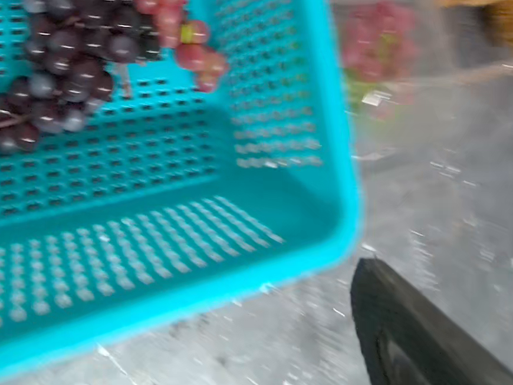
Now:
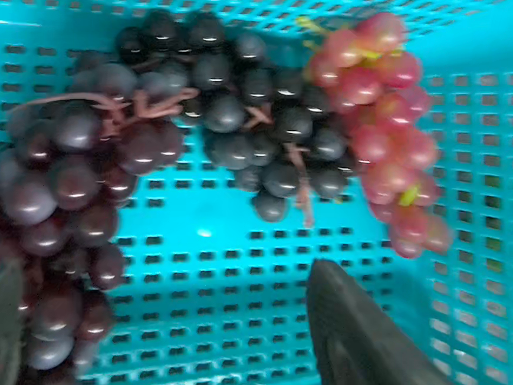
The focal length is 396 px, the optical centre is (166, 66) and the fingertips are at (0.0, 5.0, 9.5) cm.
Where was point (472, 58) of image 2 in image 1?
out of view
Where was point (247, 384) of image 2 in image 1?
[95, 198]
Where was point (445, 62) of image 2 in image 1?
out of view
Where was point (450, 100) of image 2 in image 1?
out of view
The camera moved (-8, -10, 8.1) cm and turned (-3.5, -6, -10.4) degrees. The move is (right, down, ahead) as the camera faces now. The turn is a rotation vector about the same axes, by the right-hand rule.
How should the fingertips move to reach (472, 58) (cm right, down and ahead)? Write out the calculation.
Match in image 1: out of view, so can't triangulate
Estimated depth ≈ 23.3 cm
Right of the camera = (x − centre x) × depth / focal length = (472 − 166) × 23.3 / 396 = 18.0 cm
Down from the camera = (y − centre y) × depth / focal length = (58 − 66) × 23.3 / 396 = -0.5 cm
Offset = (right, down, depth) − fingertips = (18.0, -0.5, 23.3) − (0.0, 5.0, 9.5) = (18.0, -5.5, 13.8) cm
Between the fingers? no
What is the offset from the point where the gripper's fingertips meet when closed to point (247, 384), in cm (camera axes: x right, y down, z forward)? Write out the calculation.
Match in image 1: (95, 198)
Lens distortion: small
With the camera's turn undone = (95, 198) rotated by (3.5, 6, 10.4) degrees = (118, 159)
Parallax in y = 159 − 384 = -225 px
Pixels from centre = 159 − 66 = 93 px
Depth = (focal length × move down − pixels from centre × move ahead) / parallax = (396 × (-10) − 93 × 8.1) / (-225) = (-3960 − 753.3) / (-225) = -4713.3 / (-225) = 20.9 cm
Right of the camera ≈ 4.3 cm
Down from the camera ≈ 15.7 cm
Offset = (right, down, depth) − fingertips = (4.3, 15.7, 20.9) − (0.0, 5.0, 9.5) = (4.3, 10.7, 11.4) cm
Between the fingers? no
